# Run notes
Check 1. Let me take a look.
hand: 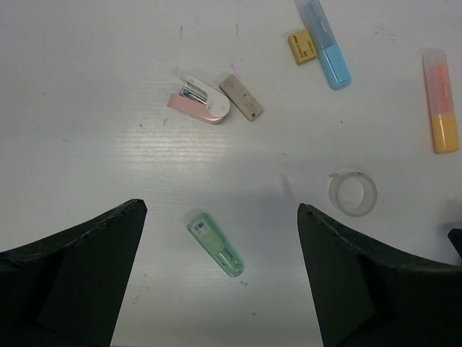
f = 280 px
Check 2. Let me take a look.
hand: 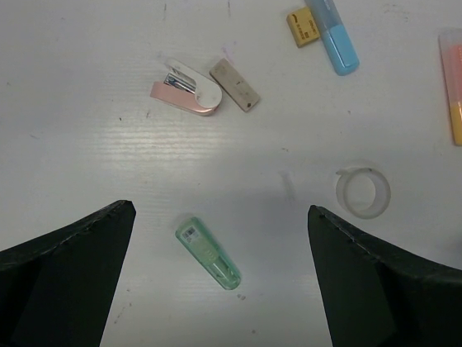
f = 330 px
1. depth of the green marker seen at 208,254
Approximately 32.3 centimeters
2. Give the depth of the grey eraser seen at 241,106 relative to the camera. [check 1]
Approximately 31.7 centimeters
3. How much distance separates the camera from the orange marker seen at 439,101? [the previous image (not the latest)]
Approximately 31.9 centimeters
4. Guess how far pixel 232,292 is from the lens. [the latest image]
Approximately 33.9 centimeters
